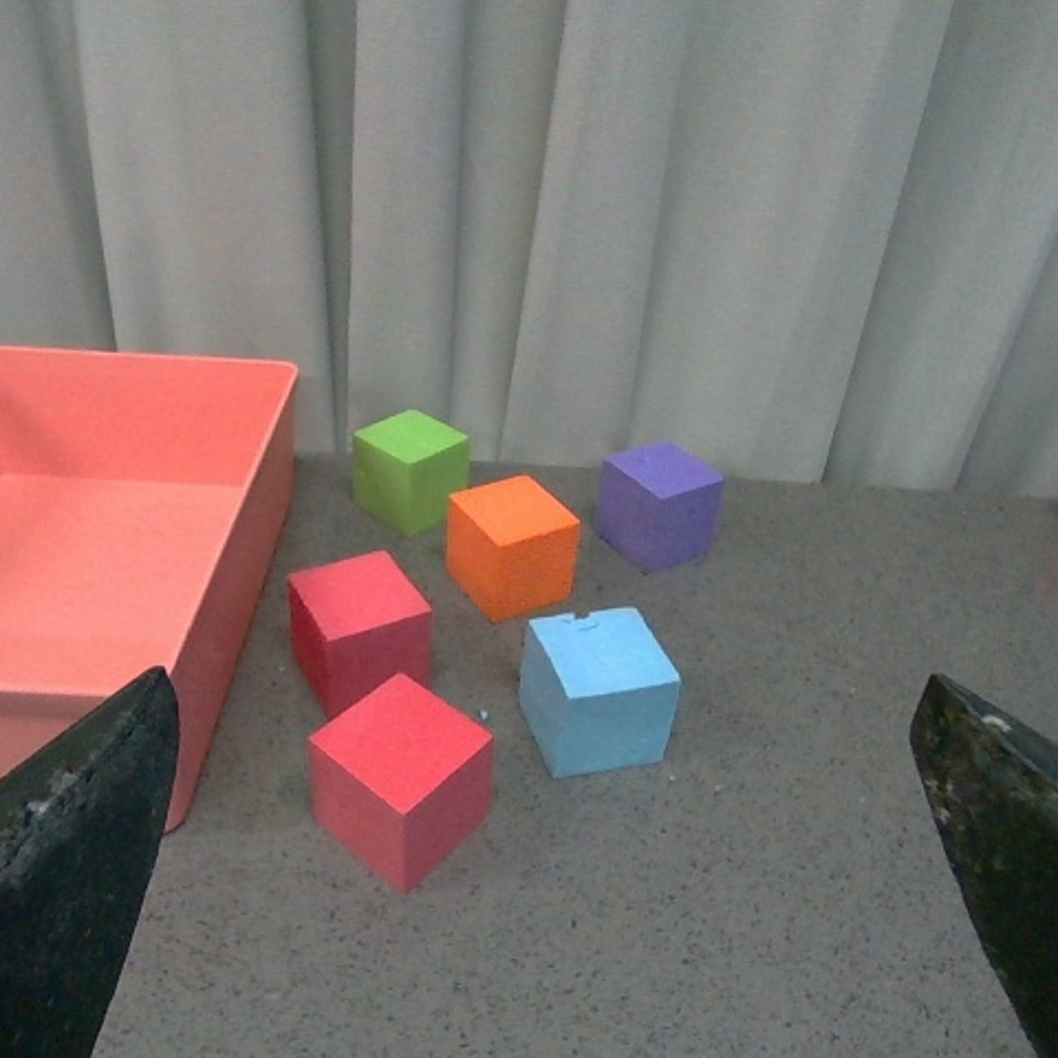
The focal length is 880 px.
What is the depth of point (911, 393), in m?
0.68
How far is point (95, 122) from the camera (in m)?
0.59
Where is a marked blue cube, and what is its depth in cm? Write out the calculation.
Pixel: (598, 684)
Opposite edges: (591, 614), (609, 767)
Apparent size = √((609 - 591)² + (767 - 614)²) = 154 px
True size ≈ 7.8 cm
Depth = focal length · true size / apparent size = 880 · 7.8 / 154 = 44.6 cm
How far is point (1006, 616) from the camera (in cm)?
58.9
